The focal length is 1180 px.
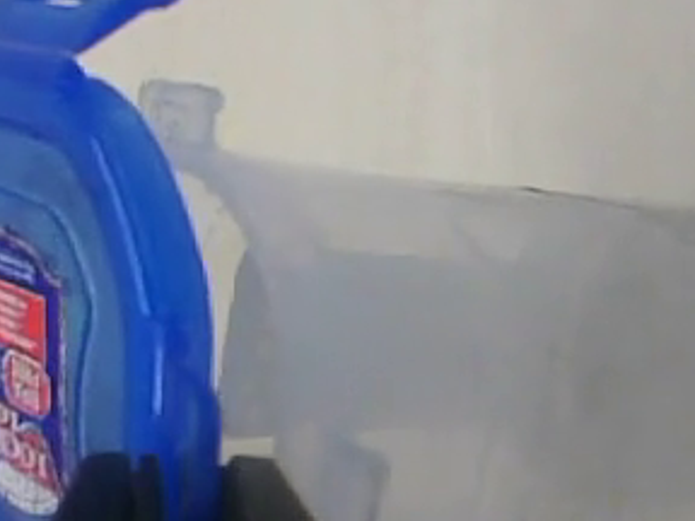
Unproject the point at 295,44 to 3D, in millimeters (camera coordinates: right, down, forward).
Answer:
(-17, -68, 377)

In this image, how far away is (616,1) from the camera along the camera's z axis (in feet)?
0.968

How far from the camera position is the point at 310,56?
0.373 metres

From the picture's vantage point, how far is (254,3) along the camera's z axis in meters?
0.391

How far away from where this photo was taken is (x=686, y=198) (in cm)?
28.2

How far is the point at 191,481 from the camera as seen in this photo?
0.112 metres

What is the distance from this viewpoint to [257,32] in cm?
39.1

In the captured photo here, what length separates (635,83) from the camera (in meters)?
0.291

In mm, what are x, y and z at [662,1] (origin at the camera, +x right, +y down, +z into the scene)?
(71, -59, 286)

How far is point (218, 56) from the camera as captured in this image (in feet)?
1.331
